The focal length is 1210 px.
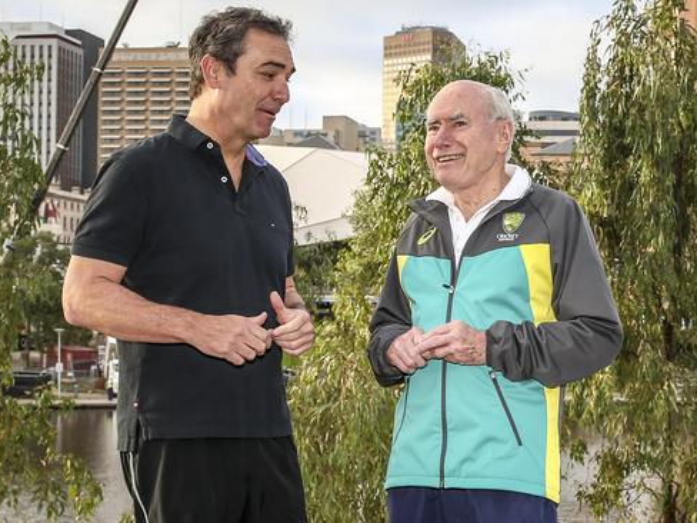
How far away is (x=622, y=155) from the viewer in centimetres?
1204

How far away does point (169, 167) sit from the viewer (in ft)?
8.31

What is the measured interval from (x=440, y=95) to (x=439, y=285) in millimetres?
463

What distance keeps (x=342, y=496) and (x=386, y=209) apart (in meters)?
2.78

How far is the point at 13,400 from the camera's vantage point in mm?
8884

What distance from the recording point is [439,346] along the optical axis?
8.46 feet

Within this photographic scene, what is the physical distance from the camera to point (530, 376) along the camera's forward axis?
8.47 ft

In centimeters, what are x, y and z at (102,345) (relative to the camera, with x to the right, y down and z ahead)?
(-1183, 401, 5855)

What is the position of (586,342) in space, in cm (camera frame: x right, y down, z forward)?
(51, 17, 257)

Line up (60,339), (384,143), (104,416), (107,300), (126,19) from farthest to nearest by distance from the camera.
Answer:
(60,339) → (104,416) → (384,143) → (126,19) → (107,300)

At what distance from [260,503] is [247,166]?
29.2 inches

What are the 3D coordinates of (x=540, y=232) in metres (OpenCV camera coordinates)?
(0.42, -0.06, 2.66)

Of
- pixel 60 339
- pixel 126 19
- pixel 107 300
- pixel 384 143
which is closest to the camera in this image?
pixel 107 300

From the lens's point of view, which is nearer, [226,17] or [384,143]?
[226,17]

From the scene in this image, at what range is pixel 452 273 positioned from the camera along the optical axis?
2.75m

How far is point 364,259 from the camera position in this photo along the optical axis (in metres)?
11.3

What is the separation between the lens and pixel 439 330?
2.59 m

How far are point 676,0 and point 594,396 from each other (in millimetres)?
4343

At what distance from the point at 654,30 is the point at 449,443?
1027 cm

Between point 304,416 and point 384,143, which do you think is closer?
point 304,416

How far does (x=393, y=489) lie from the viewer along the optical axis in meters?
2.75

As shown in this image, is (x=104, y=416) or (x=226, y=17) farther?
(x=104, y=416)

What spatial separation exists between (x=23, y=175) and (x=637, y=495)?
21.8 ft
